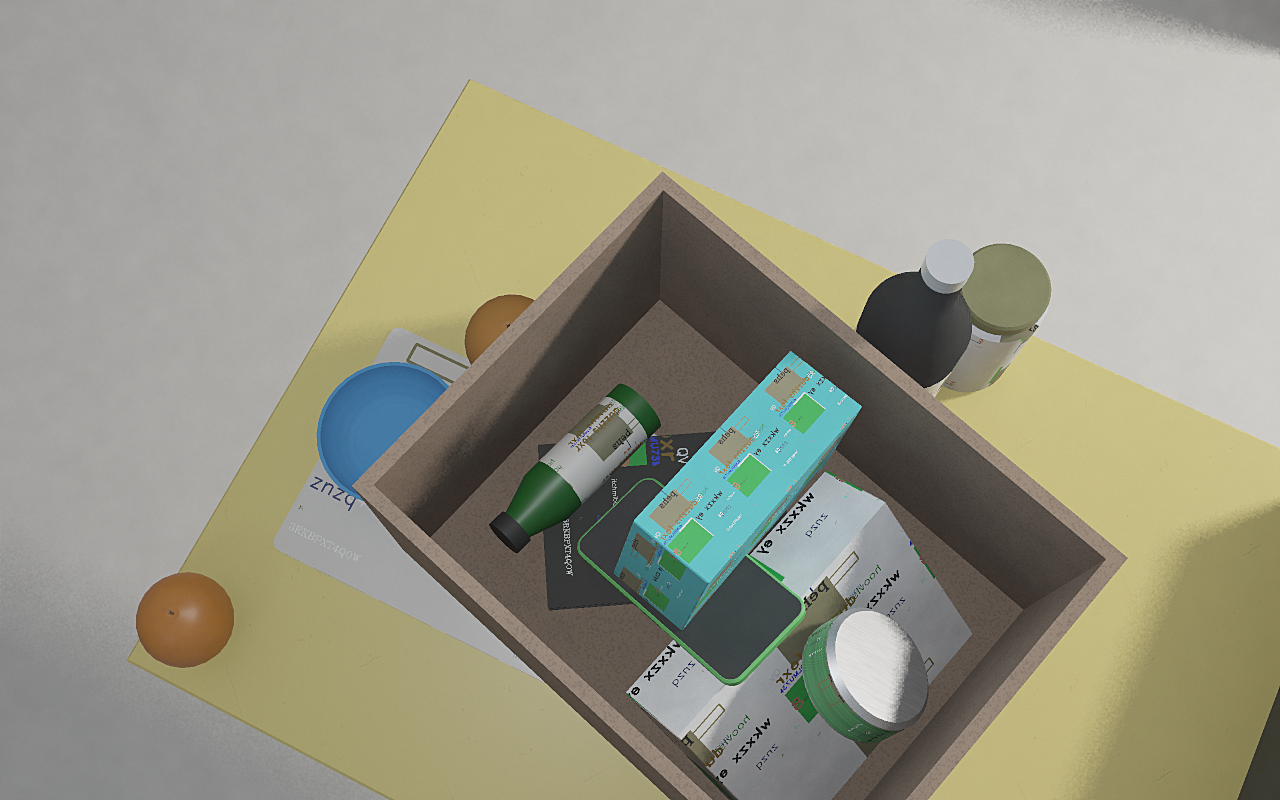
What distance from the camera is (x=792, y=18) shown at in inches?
80.41

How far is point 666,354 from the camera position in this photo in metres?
1.231

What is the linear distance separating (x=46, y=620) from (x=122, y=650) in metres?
0.101

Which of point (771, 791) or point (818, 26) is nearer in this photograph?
point (771, 791)

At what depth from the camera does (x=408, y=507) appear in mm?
1080

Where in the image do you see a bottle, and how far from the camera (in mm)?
(577, 466), 1102 mm

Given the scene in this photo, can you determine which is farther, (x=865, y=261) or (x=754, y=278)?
(x=865, y=261)

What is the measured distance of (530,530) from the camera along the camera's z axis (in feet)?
3.605

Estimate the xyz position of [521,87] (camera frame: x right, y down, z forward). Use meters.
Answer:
(-0.158, -0.416, 2.013)

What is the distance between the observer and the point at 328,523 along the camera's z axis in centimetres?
119.5

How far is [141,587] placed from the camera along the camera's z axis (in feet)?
5.986

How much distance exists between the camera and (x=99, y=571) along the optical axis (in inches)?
72.05

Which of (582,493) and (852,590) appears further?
(582,493)

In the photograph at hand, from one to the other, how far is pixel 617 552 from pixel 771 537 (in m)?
0.108

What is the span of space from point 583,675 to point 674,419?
216 millimetres

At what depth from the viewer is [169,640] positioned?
111.0 cm

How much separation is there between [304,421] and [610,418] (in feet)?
0.886

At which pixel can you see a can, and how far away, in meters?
[865,675], 0.981 meters

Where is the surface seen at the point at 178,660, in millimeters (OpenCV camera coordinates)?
(-342, 193, 1119)
